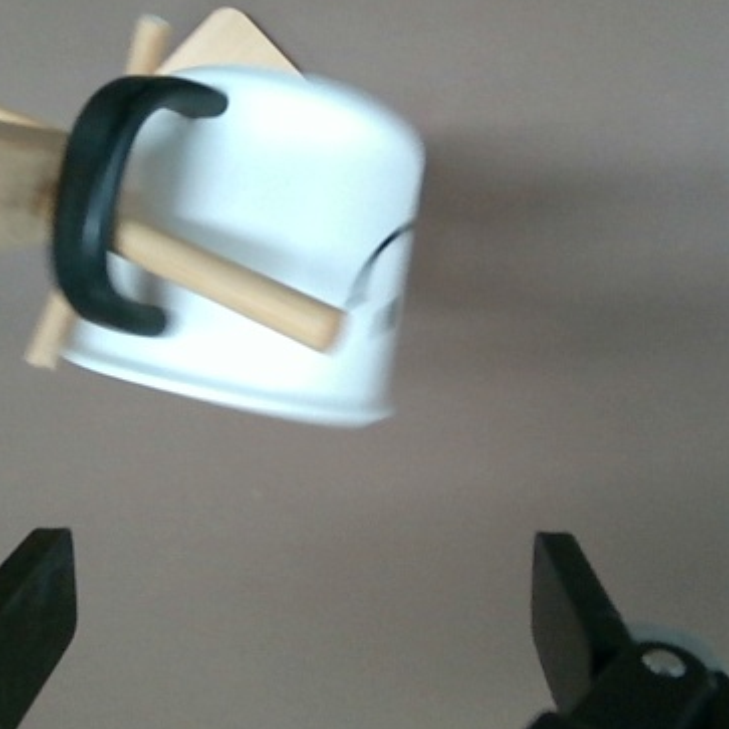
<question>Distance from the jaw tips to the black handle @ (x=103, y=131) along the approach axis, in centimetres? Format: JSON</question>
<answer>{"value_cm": 1.6}</answer>
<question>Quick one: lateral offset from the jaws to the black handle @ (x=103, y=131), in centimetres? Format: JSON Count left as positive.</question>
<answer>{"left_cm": 4.5}</answer>
